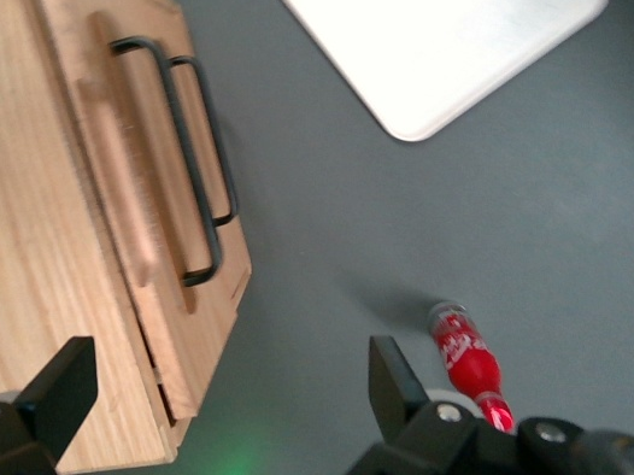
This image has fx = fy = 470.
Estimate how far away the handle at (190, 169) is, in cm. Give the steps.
True size ≈ 16.8 cm
Edge pixels: (149, 37), (220, 264)
Size in pixels = √((220 − 149)² + (264 − 37)²) = 238 px
Distance from the camera = focal length × true size / size in pixels = 470 × 16.8 / 238 = 33.2 cm
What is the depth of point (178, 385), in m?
0.30
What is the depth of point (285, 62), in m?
0.55
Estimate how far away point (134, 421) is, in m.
0.30
